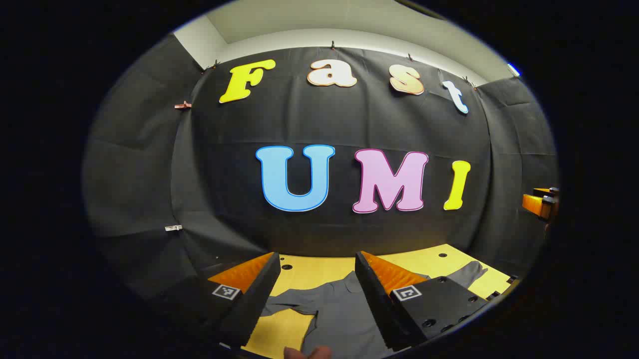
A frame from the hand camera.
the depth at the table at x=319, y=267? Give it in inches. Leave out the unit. 26.3
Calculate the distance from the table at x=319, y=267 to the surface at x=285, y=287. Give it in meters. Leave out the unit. 0.220
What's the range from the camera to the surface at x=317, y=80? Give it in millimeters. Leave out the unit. 610
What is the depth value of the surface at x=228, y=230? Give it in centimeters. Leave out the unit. 71.7
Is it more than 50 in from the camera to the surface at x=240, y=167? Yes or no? No.
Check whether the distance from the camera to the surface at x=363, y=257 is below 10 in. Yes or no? Yes.
